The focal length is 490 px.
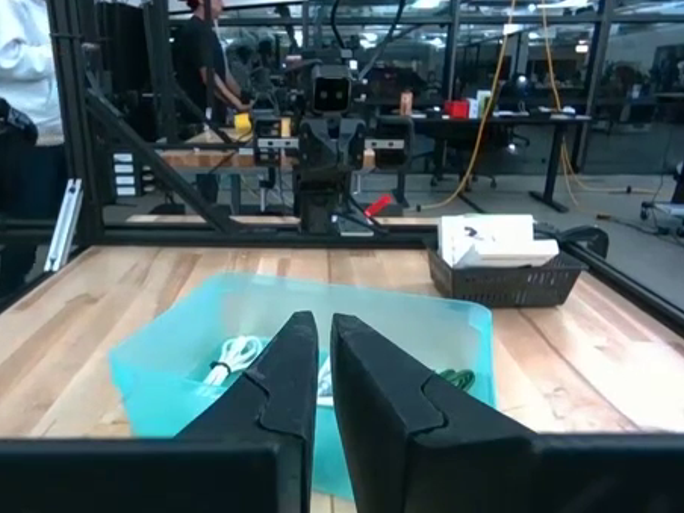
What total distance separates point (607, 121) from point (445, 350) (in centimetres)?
471.5

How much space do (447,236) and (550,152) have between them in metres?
4.256

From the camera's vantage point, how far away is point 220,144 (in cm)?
182.9

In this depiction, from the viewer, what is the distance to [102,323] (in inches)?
19.97

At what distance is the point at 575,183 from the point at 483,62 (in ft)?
4.451

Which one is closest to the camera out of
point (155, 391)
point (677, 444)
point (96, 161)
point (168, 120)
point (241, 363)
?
point (677, 444)

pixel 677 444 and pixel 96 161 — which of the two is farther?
pixel 96 161

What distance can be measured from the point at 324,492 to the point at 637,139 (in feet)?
16.378

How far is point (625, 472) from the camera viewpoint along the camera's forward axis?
0.038 m

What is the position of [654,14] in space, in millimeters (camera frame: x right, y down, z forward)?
(2511, -1959, 4275)

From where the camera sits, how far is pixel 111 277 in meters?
0.627

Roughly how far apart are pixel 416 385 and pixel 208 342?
0.415m

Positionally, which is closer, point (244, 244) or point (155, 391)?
point (155, 391)

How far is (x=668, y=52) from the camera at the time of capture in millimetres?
4315

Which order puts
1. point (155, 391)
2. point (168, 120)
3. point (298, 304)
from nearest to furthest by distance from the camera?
point (155, 391)
point (298, 304)
point (168, 120)

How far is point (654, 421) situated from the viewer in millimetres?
404

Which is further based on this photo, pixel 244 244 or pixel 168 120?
pixel 168 120

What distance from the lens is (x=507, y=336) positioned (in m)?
0.523

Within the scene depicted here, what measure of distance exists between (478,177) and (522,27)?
4.085 feet

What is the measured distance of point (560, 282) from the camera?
56.9 centimetres

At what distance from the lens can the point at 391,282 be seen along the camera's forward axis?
648 millimetres

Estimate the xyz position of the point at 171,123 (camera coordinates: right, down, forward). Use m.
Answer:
(-0.649, -0.507, 1.820)

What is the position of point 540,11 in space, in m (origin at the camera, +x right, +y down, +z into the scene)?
(1.578, -1.961, 4.123)
